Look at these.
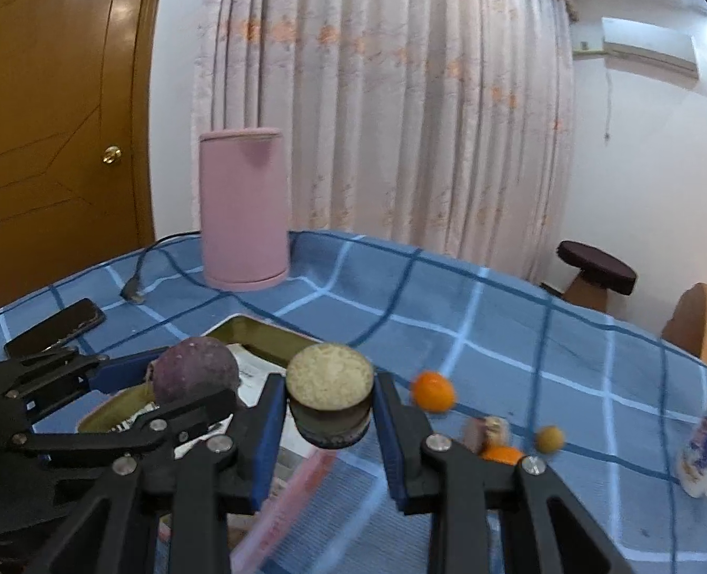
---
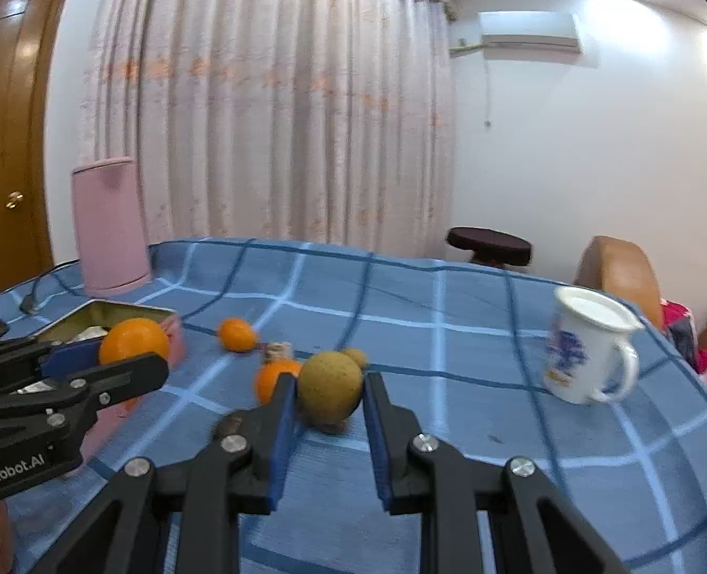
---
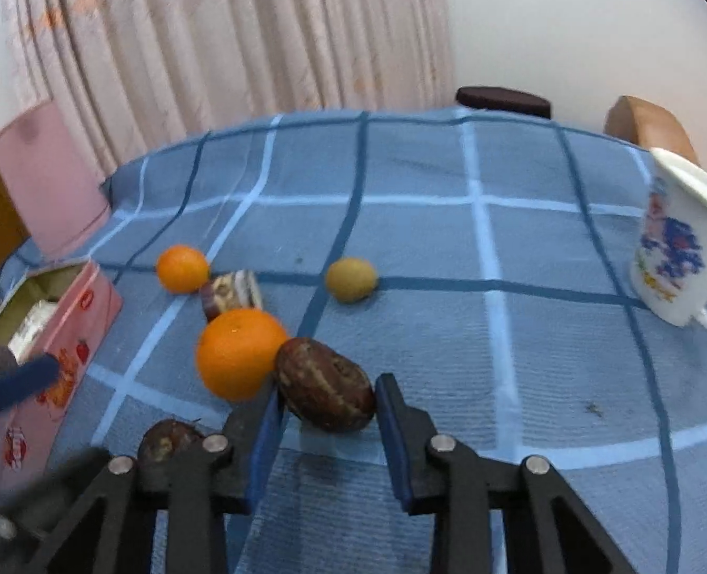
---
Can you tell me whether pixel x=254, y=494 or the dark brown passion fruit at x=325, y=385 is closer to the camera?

pixel x=254, y=494

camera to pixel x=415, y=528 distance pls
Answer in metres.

0.10

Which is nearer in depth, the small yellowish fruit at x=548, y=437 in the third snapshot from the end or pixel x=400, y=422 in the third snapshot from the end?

pixel x=400, y=422 in the third snapshot from the end

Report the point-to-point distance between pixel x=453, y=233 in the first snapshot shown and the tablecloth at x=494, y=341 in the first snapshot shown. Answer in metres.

1.29

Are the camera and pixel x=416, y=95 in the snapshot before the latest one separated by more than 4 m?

no

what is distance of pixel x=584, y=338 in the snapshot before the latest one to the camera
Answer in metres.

0.24

